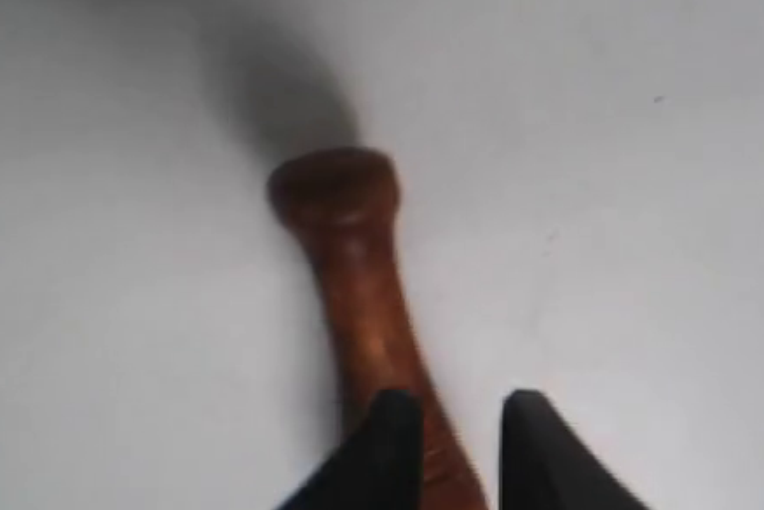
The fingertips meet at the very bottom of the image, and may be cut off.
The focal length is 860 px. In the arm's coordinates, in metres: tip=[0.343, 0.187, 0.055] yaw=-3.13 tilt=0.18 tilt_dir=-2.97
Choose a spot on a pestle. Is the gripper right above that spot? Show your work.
Pestle: at (351, 266)
Going straight down, the gripper lands at: (411, 353)
Gap right in the image ≈ -0.012 m
Gap up in the image ≈ 0.018 m
Image right, in the arm's axes = (cos(yaw), sin(yaw)) = (cos(-3.13), sin(-3.13)) = (-1.000, -0.012)
Image up, in the arm's axes = (-sin(yaw), cos(yaw)) = (0.012, -1.000)
Move = gap right · image right + gap up · image up = -0.012 · (-1.000, -0.012) + 0.018 · (0.012, -1.000) = (0.012, -0.018) m
New position = tip + move = (0.343, 0.187) + (0.012, -0.018) = (0.355, 0.169) m
Length of the move = √(0.012² + (-0.018)²) = 0.022 m
Lined up (within 0.02 m)? 0.022 ≥ 0.02, so no
